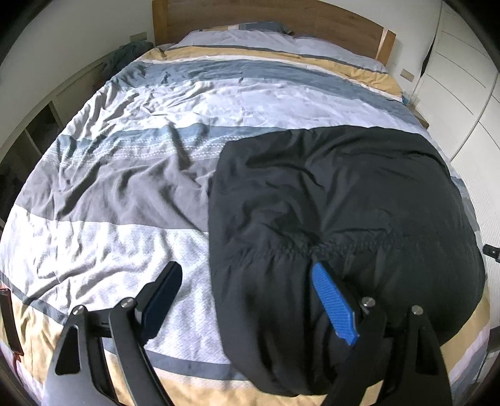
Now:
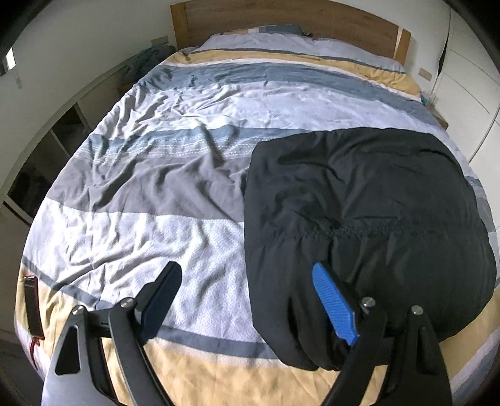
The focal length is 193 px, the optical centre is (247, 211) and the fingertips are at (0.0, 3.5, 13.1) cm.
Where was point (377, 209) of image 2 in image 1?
[362, 220]
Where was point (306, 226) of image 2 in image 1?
[279, 243]
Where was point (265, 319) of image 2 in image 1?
[234, 345]
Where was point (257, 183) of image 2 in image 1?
[221, 189]
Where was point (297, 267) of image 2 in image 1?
[269, 291]
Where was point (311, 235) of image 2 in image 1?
[285, 253]
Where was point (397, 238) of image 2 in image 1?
[386, 254]
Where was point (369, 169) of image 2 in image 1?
[352, 173]
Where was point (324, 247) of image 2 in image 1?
[301, 268]
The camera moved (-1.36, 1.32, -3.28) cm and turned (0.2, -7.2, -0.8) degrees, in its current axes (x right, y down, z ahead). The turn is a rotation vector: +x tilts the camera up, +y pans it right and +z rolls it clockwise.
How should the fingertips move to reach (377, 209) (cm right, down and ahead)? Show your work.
In image 1: (362, 220)
Lens distortion: too large to triangulate
Depth by eye ≈ 17.6 cm
Right of the camera ≈ 14.1 cm
Down from the camera ≈ -0.2 cm
Offset = (right, down, depth) - fingertips = (14.1, -0.2, 17.6) - (0.0, 3.5, 13.1) = (14.1, -3.7, 4.5) cm
Between the fingers? no
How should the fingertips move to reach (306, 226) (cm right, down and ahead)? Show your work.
In image 1: (279, 243)
Lens distortion: small
Corrected for the turn = (279, 243) rotated by (-0.2, 7.2, 0.8) degrees = (304, 245)
Shift in y = 245 - 226 = 19 px
Pixels from centre = 245 - 211 = 34 px
Depth = (focal length * move down - pixels from centre * move ahead) / shift = (193 * 1.32 - 34 * (-3.28)) / 19 = (254.76 - (-111.52)) / 19 = 366.28 / 19 = 19.3 cm
Right of the camera ≈ 6.1 cm
Down from the camera ≈ 1.6 cm
Offset = (right, down, depth) - fingertips = (6.1, 1.6, 19.3) - (0.0, 3.5, 13.1) = (6.1, -1.9, 6.2) cm
Between the fingers? no
